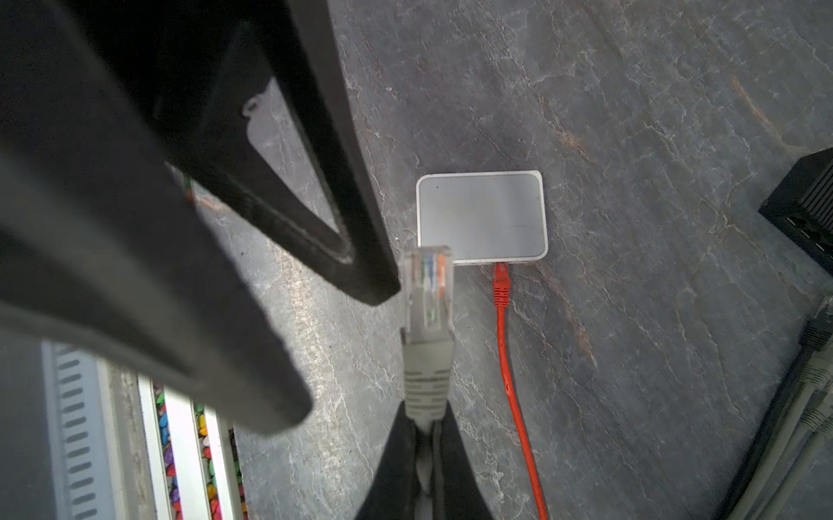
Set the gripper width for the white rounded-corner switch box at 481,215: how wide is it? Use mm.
About 70 mm.
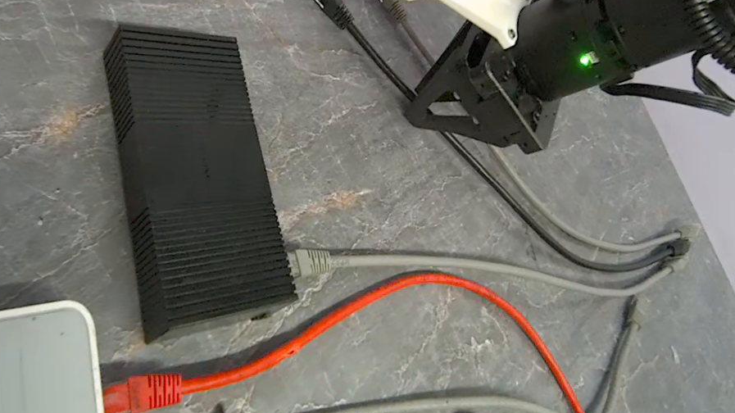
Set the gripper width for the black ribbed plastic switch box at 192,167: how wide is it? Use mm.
About 69 mm.
